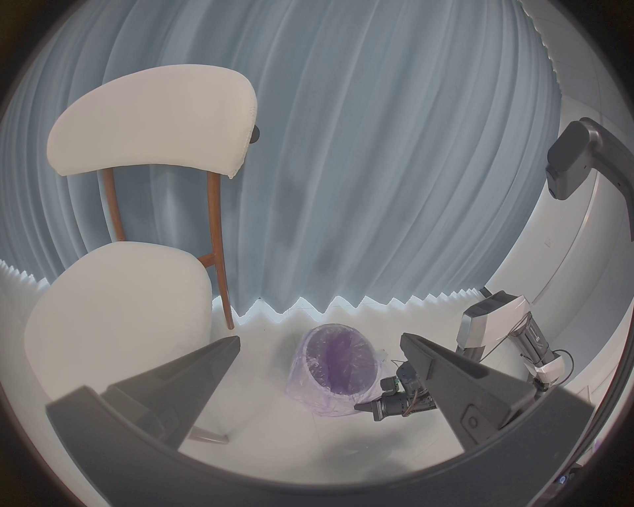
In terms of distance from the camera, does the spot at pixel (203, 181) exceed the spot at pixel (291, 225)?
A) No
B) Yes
A)
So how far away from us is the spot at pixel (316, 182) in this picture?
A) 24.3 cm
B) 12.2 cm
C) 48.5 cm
C)
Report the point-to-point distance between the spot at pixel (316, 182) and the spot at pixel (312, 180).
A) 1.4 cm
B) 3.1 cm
A)
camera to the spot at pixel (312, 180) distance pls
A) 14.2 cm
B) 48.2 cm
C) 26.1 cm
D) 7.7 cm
B)
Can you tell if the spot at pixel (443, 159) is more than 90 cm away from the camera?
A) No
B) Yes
A)
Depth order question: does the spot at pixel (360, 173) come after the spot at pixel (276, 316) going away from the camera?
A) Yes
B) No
B)
